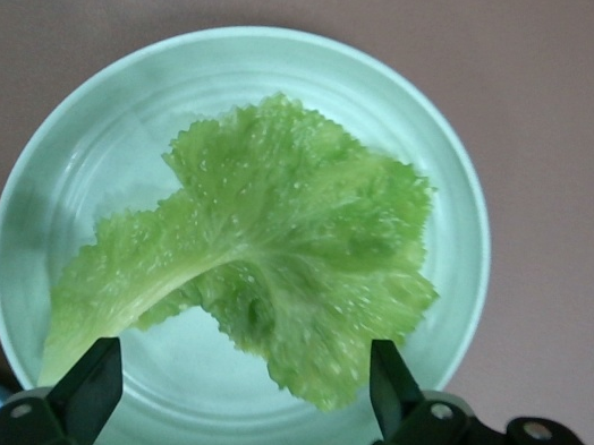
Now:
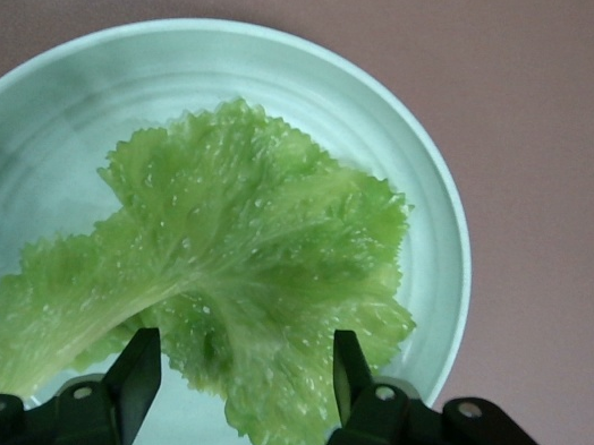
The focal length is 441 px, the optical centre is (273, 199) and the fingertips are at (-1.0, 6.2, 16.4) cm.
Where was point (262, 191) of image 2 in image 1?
[300, 175]
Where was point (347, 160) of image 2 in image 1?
[376, 147]
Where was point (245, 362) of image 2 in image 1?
[285, 321]
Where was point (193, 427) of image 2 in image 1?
[239, 385]
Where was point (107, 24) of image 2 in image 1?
[170, 33]
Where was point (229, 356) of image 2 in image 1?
[271, 319]
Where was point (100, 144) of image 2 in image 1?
[162, 134]
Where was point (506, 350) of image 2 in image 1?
[526, 324]
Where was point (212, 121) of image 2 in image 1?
[257, 114]
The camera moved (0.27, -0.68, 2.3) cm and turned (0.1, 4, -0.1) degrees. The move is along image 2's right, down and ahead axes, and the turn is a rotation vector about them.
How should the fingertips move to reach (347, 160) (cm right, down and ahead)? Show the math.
Match in image 1: (376, 147)
Lens distortion: small
Corrected for the turn = (376, 147) rotated by (-0.1, -4, 0.1) degrees = (344, 149)
Parallax in y = 149 - 160 = -11 px
Pixels from centre = 149 - 199 = -50 px
Depth = (focal length * move down - pixels from centre * move ahead) / parallax = (441 * (-0.68) - (-50) * 2.3) / (-11) = (-299.88 - (-115)) / (-11) = -184.88 / (-11) = 16.8 cm
Right of the camera = (x - centre x) * depth / focal length = (347 - 273) * 16.8 / 441 = 2.8 cm
Down from the camera = (y - centre y) * depth / focal length = (160 - 199) * 16.8 / 441 = -1.5 cm
Offset = (right, down, depth) - fingertips = (2.8, -1.5, 16.8) - (-1.0, 6.2, 16.4) = (3.8, -7.7, 0.4) cm
Would the fingertips close on that exact spot? no
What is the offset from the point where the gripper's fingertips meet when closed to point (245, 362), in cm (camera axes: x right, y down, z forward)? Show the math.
Match in image 1: (285, 321)
Lens distortion: small
Corrected for the turn = (285, 321) rotated by (-0.1, -4, 0.1) degrees = (254, 322)
Parallax in y = 322 - 362 = -40 px
Pixels from centre = 322 - 199 = 123 px
Depth = (focal length * move down - pixels from centre * move ahead) / parallax = (441 * (-0.68) - 123 * 2.3) / (-40) = (-299.88 - 282.9) / (-40) = -582.78 / (-40) = 14.6 cm
Right of the camera = (x - centre x) * depth / focal length = (245 - 273) * 14.6 / 441 = -0.9 cm
Down from the camera = (y - centre y) * depth / focal length = (362 - 199) * 14.6 / 441 = 5.4 cm
Offset = (right, down, depth) - fingertips = (-0.9, 5.4, 14.6) - (-1.0, 6.2, 16.4) = (0.1, -0.8, -1.8) cm
Would the fingertips close on that exact spot? yes
